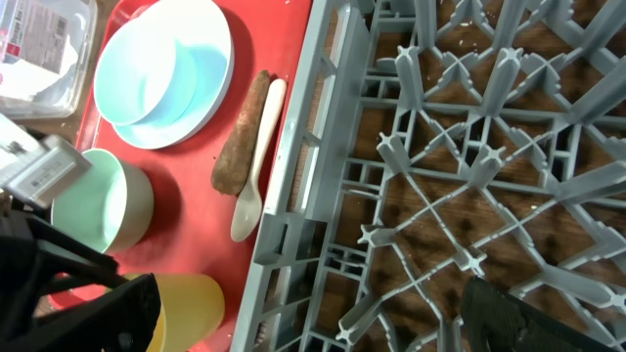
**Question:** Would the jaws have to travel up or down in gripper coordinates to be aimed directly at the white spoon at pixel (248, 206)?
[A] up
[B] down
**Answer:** B

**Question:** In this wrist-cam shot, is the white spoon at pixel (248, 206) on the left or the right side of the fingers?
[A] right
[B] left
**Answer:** B

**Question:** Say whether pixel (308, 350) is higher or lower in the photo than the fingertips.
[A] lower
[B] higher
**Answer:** A

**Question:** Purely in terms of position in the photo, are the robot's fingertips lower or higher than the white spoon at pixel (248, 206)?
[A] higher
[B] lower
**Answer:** B

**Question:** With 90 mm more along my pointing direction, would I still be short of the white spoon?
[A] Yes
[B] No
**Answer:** A

